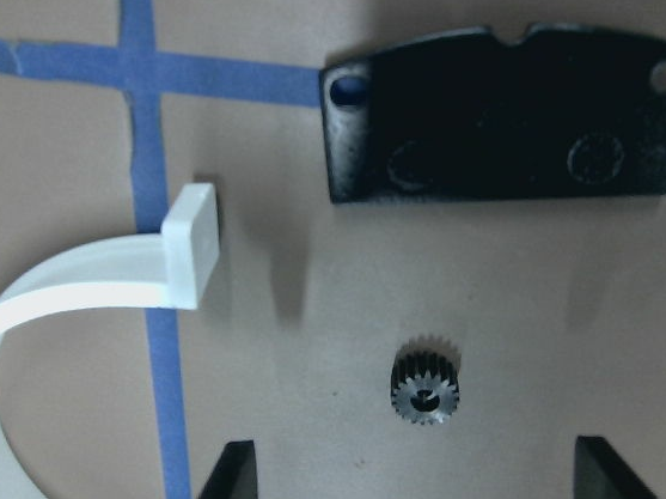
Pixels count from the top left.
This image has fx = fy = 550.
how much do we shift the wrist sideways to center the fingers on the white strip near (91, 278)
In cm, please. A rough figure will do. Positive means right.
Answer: -9
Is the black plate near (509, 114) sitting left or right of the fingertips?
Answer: right
